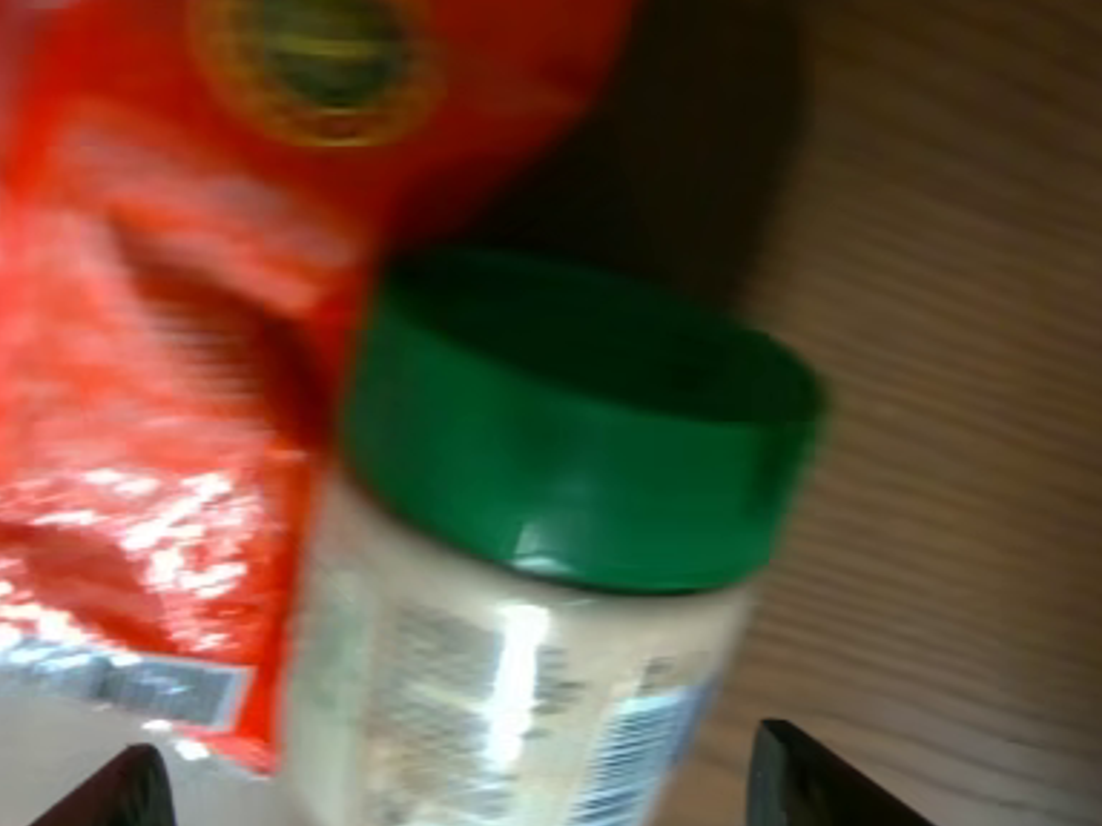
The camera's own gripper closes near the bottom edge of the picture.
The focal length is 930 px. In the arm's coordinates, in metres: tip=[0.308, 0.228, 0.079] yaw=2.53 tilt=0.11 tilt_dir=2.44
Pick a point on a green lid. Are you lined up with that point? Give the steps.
Green lid: at (584, 423)
Going straight down, the gripper lands at: (416, 651)
Gap right in the image ≈ 0.020 m
Gap up in the image ≈ 0.031 m
Image right, in the arm's axes = (cos(yaw), sin(yaw)) = (cos(2.53), sin(2.53)) = (-0.819, 0.574)
Image up, in the arm's axes = (-sin(yaw), cos(yaw)) = (-0.574, -0.819)
Move = gap right × image right + gap up × image up = 0.020 × (-0.819, 0.574) + 0.031 × (-0.574, -0.819) = (-0.034, -0.014) m
Goal = tip + move = (0.308, 0.228) + (-0.034, -0.014) = (0.274, 0.214) m
Distance to move = √((-0.034)² + (-0.014)²) = 0.037 m
Lined up (within 0.02 m)? 0.037 ≥ 0.02, so no
